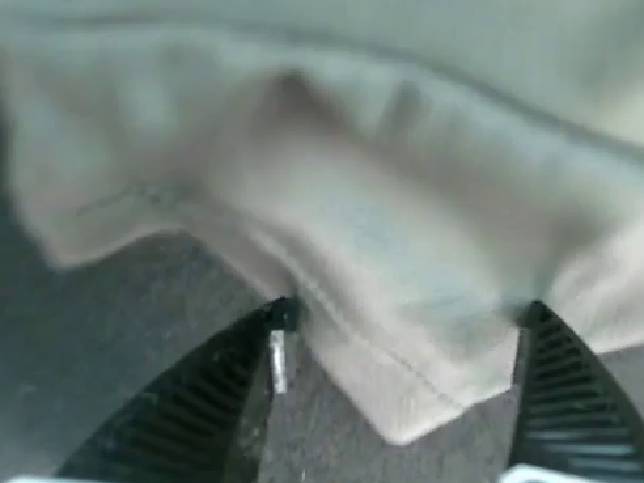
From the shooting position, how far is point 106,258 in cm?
13.3

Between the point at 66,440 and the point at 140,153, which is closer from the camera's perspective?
the point at 140,153

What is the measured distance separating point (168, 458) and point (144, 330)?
0.197 feet

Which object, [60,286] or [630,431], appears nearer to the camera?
[630,431]

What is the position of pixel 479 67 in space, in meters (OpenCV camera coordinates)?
(0.028, -0.030, 0.101)

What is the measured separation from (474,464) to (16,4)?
5.89 inches

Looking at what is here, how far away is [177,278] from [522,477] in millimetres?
84

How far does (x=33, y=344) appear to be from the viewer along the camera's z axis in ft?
0.493

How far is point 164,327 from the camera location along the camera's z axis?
143 millimetres

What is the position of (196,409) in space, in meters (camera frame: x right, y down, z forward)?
(-0.020, 0.027, 0.098)

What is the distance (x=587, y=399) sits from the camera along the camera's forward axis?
95mm

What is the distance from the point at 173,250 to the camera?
0.127 meters

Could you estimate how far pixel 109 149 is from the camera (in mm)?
115

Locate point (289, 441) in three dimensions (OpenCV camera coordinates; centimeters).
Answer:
(-0.9, 5.5, 16.4)

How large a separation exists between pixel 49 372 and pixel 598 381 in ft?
0.426

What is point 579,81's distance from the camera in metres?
0.102

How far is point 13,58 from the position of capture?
10.9cm

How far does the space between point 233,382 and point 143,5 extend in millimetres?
68

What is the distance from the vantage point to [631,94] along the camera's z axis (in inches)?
4.03

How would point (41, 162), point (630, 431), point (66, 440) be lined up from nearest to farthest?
point (630, 431)
point (41, 162)
point (66, 440)

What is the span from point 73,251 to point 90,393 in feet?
0.151

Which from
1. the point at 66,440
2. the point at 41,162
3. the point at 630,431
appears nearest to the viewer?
the point at 630,431

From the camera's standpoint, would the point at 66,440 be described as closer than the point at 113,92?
No
